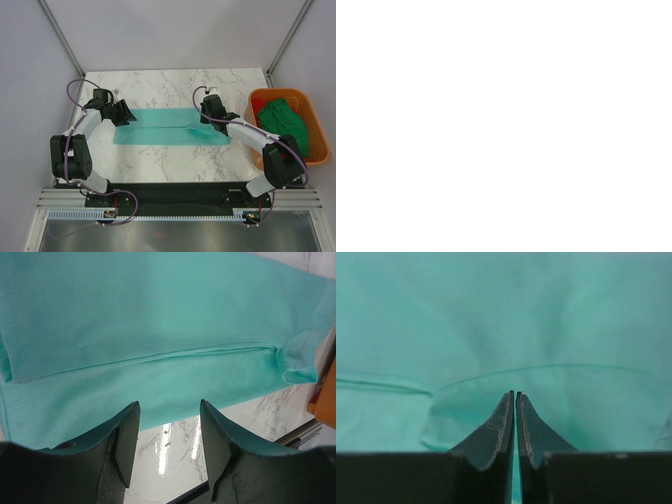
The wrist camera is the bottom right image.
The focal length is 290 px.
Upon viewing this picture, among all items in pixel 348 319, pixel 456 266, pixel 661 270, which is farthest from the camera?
pixel 348 319

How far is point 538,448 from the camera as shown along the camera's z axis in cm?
8.1

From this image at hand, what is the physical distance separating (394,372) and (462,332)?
7.1cm

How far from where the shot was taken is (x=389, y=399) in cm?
26.2

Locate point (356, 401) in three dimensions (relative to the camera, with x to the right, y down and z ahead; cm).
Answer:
(-13.4, 2.1, 27.1)

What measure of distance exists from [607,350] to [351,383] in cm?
22.7

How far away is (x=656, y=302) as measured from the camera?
0.22 metres

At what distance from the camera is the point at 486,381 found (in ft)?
0.77

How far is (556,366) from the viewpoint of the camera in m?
0.23

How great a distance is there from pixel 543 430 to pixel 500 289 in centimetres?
17.0

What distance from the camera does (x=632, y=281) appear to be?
21.8 cm

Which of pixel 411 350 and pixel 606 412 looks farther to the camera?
pixel 411 350

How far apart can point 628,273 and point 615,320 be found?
1.49 inches

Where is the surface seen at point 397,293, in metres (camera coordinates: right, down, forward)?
(-0.094, -0.075, 0.256)

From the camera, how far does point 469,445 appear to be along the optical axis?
8.5 centimetres

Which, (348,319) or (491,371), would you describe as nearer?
(491,371)

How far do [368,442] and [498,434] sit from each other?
0.22 m

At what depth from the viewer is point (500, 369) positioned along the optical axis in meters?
0.23

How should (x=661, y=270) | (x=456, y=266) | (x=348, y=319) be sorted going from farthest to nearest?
(x=348, y=319) → (x=456, y=266) → (x=661, y=270)

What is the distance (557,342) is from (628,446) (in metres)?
0.10

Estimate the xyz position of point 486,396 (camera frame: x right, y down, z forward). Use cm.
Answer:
(-1.3, 1.5, 23.5)

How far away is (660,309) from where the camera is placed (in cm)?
21.6
